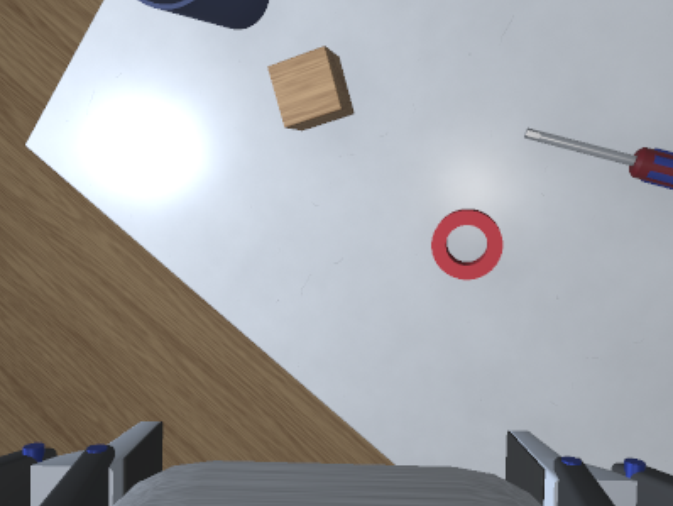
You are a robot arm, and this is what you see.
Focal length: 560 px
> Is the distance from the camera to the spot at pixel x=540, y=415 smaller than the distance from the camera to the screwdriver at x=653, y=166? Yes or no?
No.
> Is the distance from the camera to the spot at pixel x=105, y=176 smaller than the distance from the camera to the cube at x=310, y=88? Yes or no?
No.
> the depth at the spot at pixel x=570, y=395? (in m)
0.456 m.
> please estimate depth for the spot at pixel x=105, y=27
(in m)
0.505 m.
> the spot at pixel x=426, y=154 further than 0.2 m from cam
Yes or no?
Yes.
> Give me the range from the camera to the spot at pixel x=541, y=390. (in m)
0.461 m.
